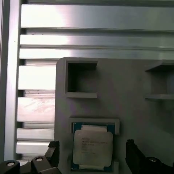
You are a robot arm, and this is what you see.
- depth from camera for the spot at (73, 55)
A) 89 millimetres
B) 182 millimetres
- B) 182 millimetres
- Depth estimate for the cpu at (92, 147), please.
A) 156 millimetres
B) 303 millimetres
- A) 156 millimetres
- What's the distance from my viewpoint to the spot at (102, 58)?
A) 269 millimetres
B) 114 millimetres
C) 176 millimetres
D) 75 millimetres
- C) 176 millimetres
- How far from the camera would you say the spot at (73, 127) is?
A) 656 millimetres
B) 324 millimetres
C) 160 millimetres
- C) 160 millimetres
- How much distance separates the camera from the spot at (101, 72)?
A) 534 millimetres
B) 100 millimetres
C) 174 millimetres
D) 305 millimetres
- C) 174 millimetres
- Report the depth value at the spot at (139, 78).
A) 325 millimetres
B) 174 millimetres
C) 94 millimetres
- B) 174 millimetres
- Judging from the image, how far is the spot at (139, 78) from the cpu at (92, 147)?
A) 97 millimetres
B) 59 millimetres
- A) 97 millimetres
